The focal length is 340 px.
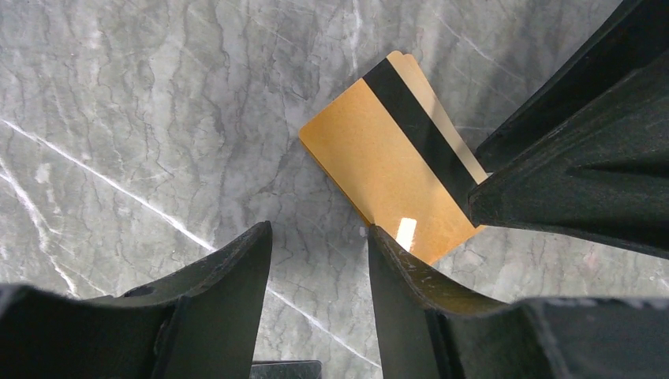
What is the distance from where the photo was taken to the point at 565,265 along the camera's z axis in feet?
0.57

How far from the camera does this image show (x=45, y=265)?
0.15 m

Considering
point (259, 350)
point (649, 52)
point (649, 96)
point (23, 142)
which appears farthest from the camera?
point (259, 350)

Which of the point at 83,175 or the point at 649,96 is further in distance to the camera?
the point at 83,175

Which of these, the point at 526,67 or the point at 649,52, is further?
the point at 526,67

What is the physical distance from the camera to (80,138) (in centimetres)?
13.8

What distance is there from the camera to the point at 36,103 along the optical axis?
133 millimetres

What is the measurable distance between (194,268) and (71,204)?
90 mm

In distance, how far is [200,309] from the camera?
70mm

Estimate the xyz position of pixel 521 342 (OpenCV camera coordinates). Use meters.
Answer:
(0.020, 0.016, 0.035)

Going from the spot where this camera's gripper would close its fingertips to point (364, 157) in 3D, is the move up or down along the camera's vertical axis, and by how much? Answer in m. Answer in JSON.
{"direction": "up", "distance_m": 0.032}

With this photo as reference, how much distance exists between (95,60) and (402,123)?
0.13 m

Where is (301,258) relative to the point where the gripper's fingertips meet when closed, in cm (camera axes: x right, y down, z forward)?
(-0.9, 1.4, 0.9)

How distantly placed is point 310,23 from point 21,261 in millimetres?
159

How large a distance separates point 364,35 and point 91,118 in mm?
117

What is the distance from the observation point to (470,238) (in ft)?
0.54

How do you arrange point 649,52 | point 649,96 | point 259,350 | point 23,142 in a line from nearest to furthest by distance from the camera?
point 649,96 < point 649,52 < point 23,142 < point 259,350

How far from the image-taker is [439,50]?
145 mm

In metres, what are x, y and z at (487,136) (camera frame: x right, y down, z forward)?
(0.070, -0.025, 0.155)

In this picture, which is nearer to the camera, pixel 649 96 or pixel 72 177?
pixel 649 96

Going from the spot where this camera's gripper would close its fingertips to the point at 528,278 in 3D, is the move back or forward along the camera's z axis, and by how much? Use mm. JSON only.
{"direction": "forward", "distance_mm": 23}

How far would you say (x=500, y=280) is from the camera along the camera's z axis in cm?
17.1

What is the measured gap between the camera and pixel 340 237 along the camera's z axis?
158 millimetres

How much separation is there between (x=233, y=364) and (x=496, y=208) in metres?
0.10

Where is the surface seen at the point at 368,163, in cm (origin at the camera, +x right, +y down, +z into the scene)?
(1.5, -1.2, 14.6)

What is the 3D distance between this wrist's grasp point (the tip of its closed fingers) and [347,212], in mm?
16

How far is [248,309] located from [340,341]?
0.08 meters
